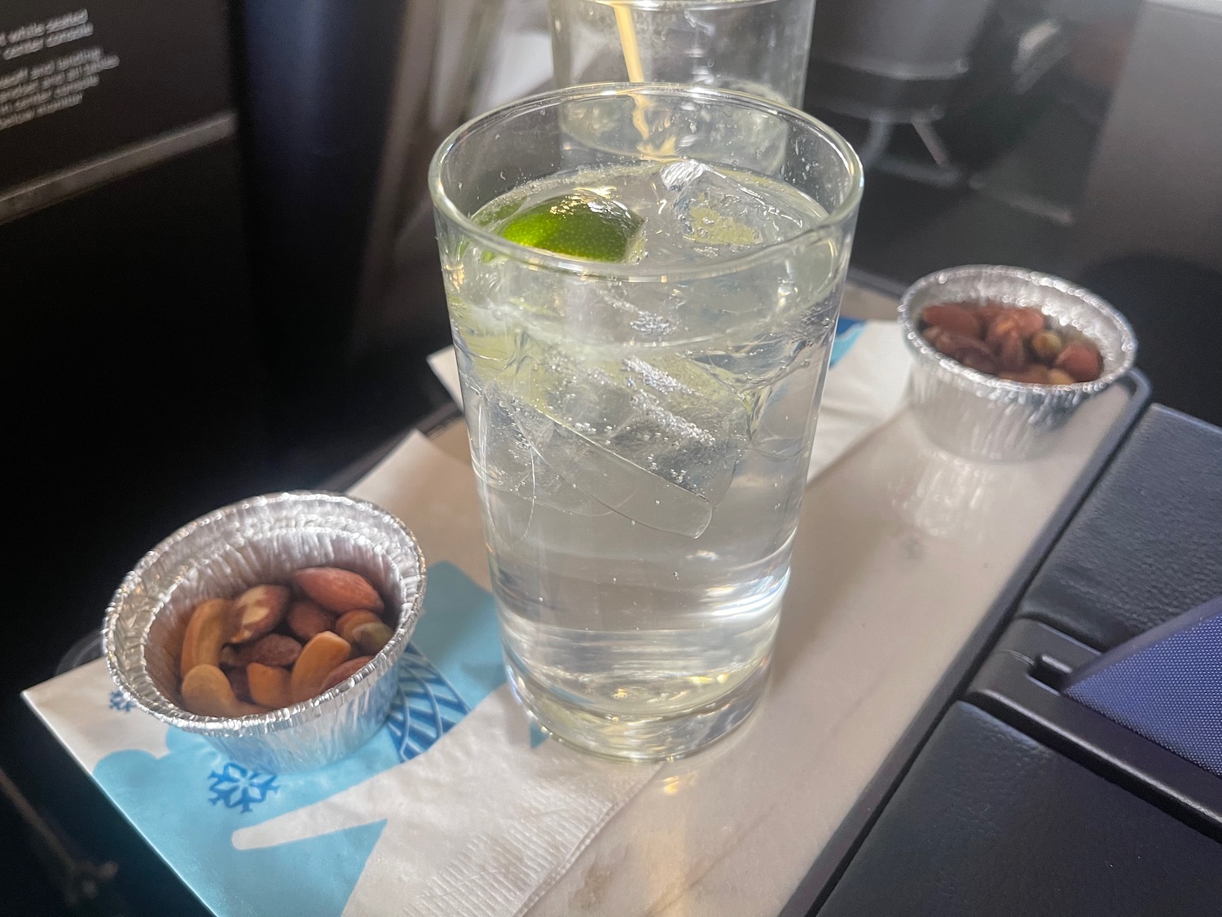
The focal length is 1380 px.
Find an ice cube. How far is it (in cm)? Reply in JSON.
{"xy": [635, 433], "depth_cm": 22.6}
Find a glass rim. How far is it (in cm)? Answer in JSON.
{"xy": [642, 271], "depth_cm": 19.9}
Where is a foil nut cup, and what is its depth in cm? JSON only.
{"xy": [246, 565], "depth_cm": 28.7}
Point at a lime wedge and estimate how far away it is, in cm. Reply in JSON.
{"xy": [577, 227], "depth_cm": 22.6}
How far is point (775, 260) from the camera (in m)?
0.204
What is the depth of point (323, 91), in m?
0.302
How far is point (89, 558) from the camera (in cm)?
31.9
